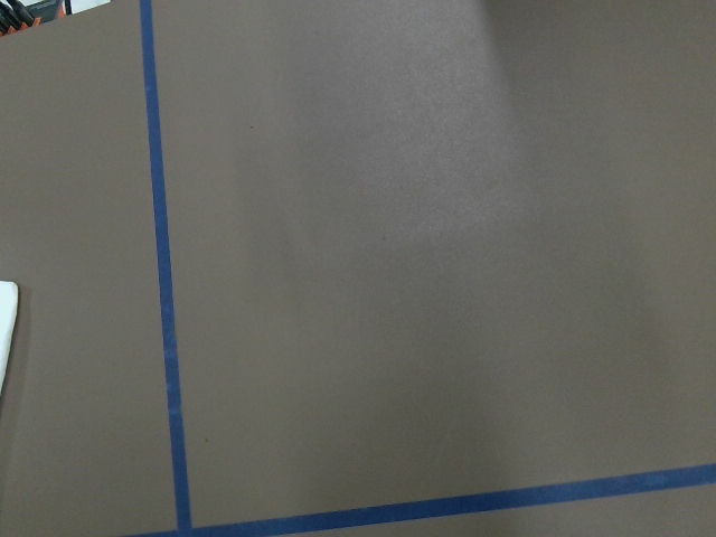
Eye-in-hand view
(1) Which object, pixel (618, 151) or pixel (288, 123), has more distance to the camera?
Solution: Pixel (288, 123)
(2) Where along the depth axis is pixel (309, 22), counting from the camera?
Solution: 37.4 cm
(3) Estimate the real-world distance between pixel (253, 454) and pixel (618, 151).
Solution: 29.5 cm
